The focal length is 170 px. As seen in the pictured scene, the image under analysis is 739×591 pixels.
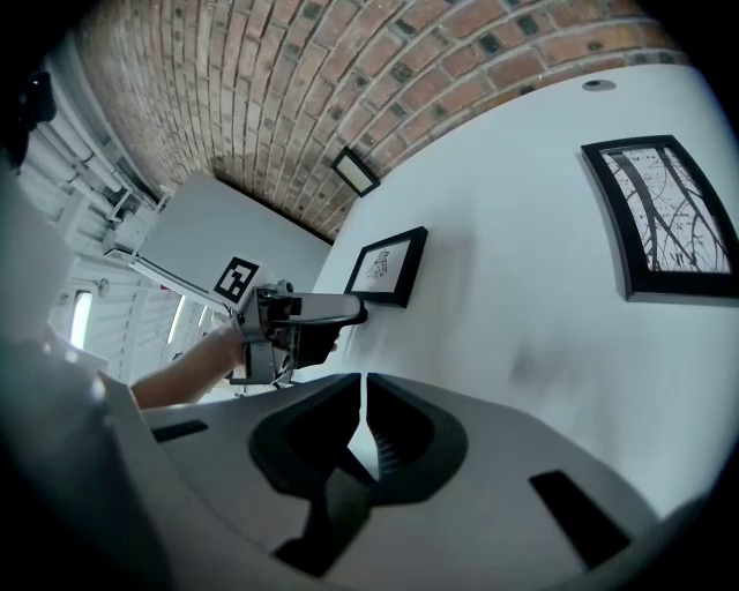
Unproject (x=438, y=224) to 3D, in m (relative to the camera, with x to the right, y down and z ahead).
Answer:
(0.097, -0.091, 0.218)

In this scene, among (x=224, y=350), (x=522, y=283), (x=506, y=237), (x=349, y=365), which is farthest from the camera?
(x=349, y=365)

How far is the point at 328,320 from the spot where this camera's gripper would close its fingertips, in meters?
0.096

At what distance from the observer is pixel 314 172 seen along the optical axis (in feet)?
1.844

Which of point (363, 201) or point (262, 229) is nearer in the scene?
point (363, 201)

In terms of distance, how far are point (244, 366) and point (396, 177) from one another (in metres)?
0.519

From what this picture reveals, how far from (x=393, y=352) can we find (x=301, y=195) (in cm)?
80.1

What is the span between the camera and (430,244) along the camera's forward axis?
0.216 m

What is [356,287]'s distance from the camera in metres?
0.304

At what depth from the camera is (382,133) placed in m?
0.360

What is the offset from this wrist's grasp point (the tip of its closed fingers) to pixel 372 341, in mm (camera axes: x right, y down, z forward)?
(15, 14, 123)

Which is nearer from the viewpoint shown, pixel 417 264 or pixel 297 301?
pixel 297 301

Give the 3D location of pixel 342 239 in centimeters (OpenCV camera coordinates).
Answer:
(-7.7, -16.5, 54.1)

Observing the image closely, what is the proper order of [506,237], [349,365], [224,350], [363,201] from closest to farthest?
1. [506,237]
2. [224,350]
3. [349,365]
4. [363,201]

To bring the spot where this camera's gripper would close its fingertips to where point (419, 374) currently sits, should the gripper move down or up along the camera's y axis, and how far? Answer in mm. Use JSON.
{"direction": "down", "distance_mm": 26}

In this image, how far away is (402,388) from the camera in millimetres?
84

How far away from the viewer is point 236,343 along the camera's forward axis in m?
0.182

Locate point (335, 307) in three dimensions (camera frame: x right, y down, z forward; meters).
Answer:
(-0.036, 0.019, 0.197)

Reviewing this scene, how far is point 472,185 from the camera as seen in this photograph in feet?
0.628

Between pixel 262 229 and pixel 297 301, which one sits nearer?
pixel 297 301

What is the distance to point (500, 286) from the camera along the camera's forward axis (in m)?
0.125

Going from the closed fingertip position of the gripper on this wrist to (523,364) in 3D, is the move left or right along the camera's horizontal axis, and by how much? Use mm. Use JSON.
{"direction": "right", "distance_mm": 114}

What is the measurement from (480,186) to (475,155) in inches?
3.45

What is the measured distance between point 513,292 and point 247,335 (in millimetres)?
254

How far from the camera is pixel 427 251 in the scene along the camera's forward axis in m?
0.214

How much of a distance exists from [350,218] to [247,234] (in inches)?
20.86

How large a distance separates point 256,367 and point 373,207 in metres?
0.445
